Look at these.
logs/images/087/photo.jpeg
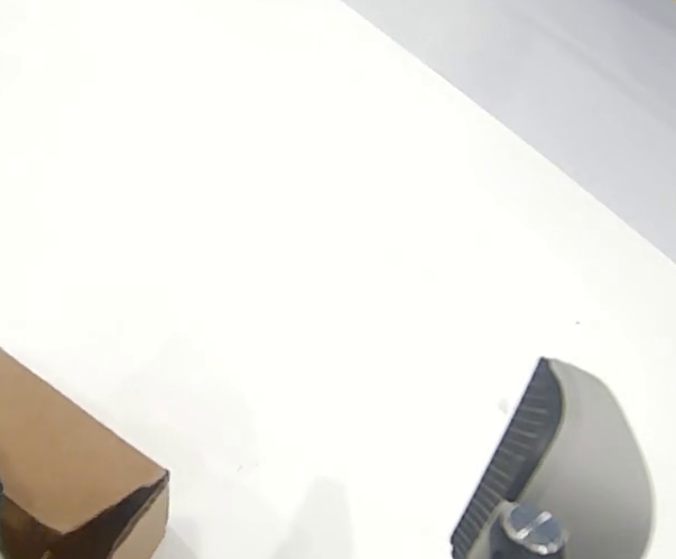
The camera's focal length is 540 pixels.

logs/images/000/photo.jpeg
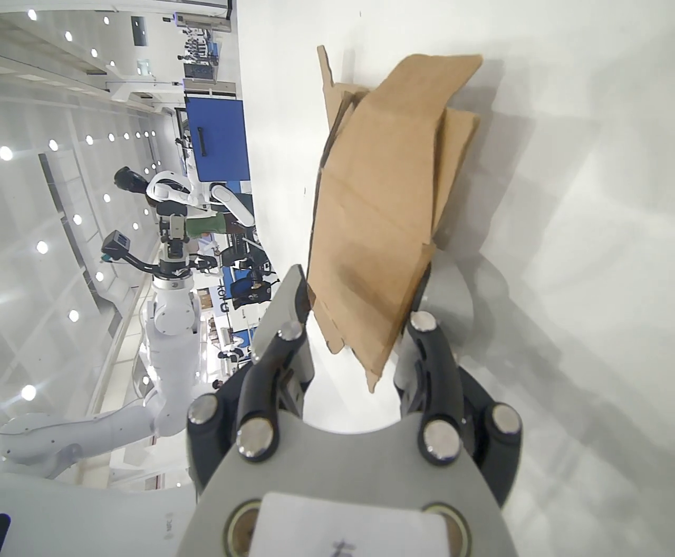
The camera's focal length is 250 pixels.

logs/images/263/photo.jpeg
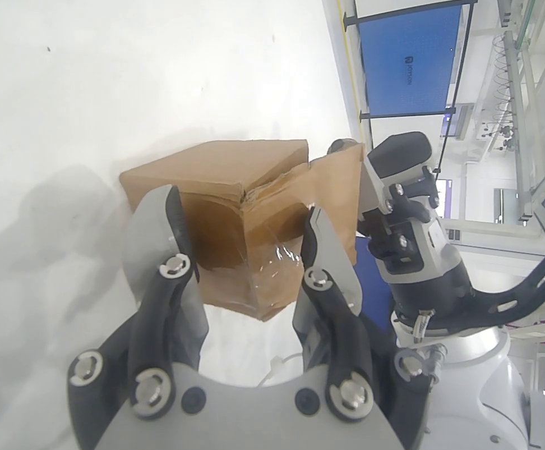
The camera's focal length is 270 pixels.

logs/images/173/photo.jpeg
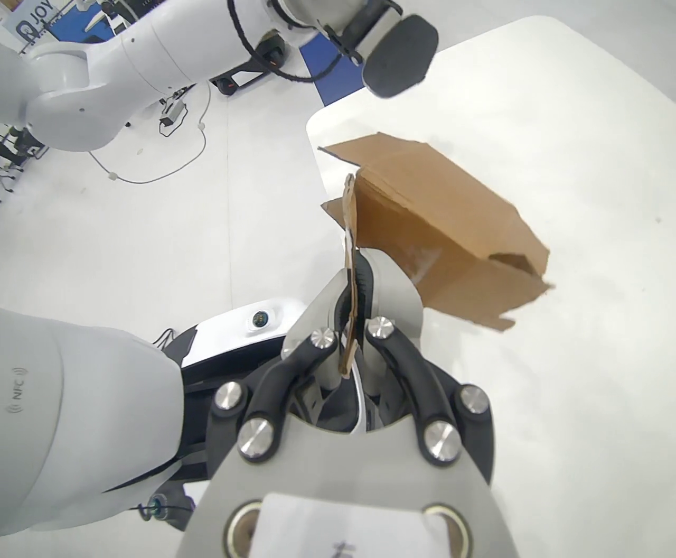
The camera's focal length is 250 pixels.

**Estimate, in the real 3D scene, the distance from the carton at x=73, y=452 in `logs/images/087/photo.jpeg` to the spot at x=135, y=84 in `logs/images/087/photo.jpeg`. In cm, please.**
29.3 centimeters

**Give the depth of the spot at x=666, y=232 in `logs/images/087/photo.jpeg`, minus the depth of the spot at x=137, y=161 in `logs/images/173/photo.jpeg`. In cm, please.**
-44.8 centimeters

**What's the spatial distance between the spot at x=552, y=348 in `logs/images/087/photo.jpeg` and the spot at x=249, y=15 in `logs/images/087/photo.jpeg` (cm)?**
32.4 centimeters

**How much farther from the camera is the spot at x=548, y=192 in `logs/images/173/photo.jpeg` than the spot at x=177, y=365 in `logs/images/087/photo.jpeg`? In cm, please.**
11.9 centimeters

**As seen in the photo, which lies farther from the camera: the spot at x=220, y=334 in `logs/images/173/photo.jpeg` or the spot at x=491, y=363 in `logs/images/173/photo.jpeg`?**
The spot at x=220, y=334 in `logs/images/173/photo.jpeg`

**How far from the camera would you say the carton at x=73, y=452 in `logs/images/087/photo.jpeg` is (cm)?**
12.6 centimeters

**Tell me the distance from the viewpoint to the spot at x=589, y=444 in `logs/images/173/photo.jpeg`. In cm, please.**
24.7 centimeters

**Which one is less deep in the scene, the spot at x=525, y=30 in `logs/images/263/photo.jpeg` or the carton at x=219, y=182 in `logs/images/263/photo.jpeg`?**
The carton at x=219, y=182 in `logs/images/263/photo.jpeg`

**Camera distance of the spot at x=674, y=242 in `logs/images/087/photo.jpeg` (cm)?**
158.4 centimeters

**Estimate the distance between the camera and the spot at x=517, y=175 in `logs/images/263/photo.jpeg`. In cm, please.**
595.3 centimeters

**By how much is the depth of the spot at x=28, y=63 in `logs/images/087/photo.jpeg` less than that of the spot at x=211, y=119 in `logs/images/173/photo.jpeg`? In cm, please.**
166.1 centimeters

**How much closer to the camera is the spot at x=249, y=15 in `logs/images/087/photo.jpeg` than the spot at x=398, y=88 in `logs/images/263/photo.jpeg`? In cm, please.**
302.0 centimeters

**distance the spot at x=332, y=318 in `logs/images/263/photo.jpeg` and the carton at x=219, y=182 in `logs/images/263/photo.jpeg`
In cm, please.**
6.5 centimeters

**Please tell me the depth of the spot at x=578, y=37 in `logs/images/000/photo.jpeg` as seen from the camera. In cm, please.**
6.7 centimeters

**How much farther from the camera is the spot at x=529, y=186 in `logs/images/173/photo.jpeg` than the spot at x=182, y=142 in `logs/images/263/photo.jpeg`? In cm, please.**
19.8 centimeters

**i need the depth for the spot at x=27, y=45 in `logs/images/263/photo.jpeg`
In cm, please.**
9.4 centimeters

